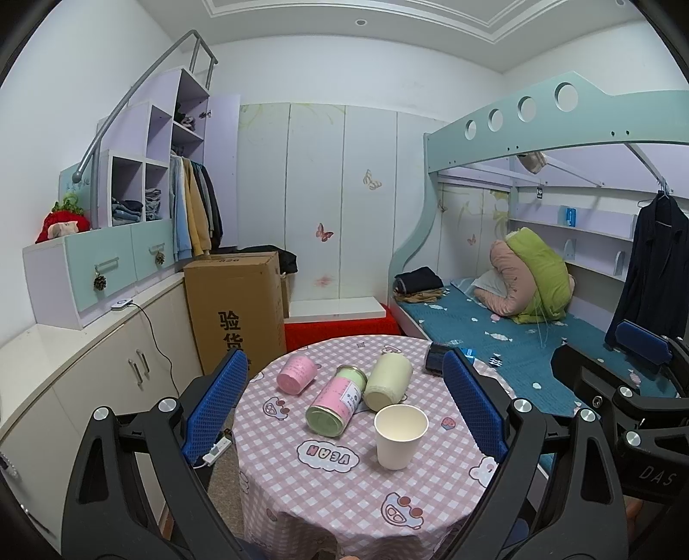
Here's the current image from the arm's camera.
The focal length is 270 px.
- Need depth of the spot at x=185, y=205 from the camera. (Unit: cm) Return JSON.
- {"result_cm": 118.7}
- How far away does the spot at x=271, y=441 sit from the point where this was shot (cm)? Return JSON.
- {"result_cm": 36.9}
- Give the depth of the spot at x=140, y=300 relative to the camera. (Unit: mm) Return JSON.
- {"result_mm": 806}
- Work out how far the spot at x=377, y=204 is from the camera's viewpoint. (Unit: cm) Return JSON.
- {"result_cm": 190.0}
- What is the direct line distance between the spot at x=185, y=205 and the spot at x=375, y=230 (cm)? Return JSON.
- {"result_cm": 131.7}
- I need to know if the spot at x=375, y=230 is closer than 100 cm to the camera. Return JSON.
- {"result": false}
